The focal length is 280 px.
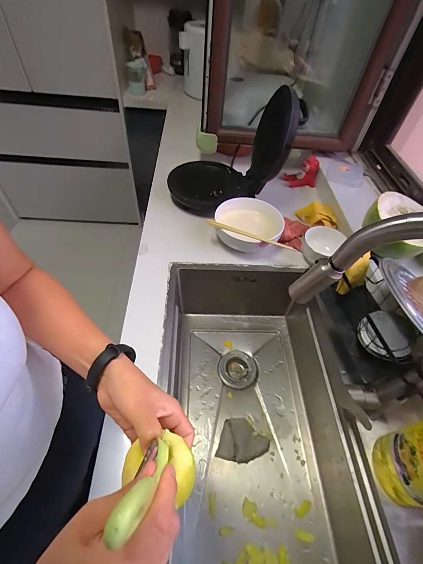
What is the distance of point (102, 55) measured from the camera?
1.396m

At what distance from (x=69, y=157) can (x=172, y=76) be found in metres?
0.881

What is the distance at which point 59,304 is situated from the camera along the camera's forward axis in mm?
366

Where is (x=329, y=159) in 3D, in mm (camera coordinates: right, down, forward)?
(456, -473, 1084)

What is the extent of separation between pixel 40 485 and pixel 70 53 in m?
1.791

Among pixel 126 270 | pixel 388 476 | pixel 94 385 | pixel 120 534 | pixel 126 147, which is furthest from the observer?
pixel 126 270

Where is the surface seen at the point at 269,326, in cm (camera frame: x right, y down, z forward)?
(18.7, 14.4, 89.5)

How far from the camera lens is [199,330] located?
87.1 cm

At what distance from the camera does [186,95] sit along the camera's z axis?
5.615ft

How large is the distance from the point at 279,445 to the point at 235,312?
0.402m

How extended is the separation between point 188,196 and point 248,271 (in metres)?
0.315

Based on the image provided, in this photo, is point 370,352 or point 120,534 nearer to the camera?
point 120,534

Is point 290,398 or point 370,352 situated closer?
point 370,352

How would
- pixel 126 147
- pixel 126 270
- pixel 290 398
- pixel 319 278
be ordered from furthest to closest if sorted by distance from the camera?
pixel 126 270, pixel 126 147, pixel 290 398, pixel 319 278

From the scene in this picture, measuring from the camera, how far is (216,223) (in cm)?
75.7

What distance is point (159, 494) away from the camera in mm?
194

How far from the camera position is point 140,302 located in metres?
0.746

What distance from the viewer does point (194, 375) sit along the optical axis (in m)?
0.789

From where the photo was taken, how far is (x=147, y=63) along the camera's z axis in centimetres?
160.8

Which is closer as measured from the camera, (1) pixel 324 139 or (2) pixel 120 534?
(2) pixel 120 534

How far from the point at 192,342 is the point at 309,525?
0.505m

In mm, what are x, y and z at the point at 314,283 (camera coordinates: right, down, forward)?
(144, 2, 390)

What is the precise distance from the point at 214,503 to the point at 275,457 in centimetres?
17.5
